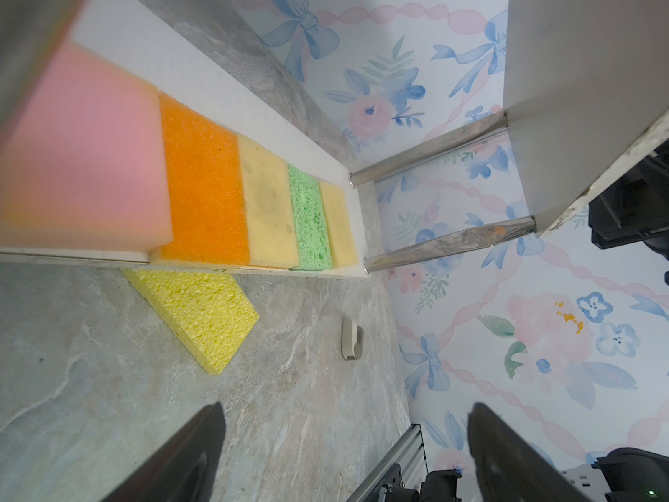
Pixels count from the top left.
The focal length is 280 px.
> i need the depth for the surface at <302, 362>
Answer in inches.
Around 15.9 in.
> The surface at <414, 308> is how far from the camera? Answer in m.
Depth: 0.833 m.
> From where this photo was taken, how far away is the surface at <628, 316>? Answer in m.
That's 0.578 m.
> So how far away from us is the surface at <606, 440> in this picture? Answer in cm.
Approximately 56.1 cm.
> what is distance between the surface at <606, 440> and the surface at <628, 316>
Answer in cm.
It's about 25.1 cm.
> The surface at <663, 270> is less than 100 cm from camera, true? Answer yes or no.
Yes
